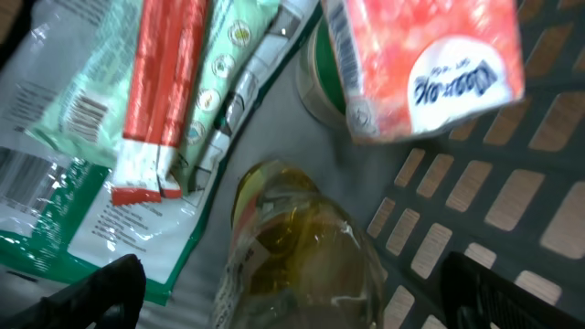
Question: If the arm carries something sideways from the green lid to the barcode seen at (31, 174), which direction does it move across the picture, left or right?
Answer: left

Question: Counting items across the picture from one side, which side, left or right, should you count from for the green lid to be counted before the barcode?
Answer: right

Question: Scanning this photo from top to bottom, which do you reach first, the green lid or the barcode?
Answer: the green lid

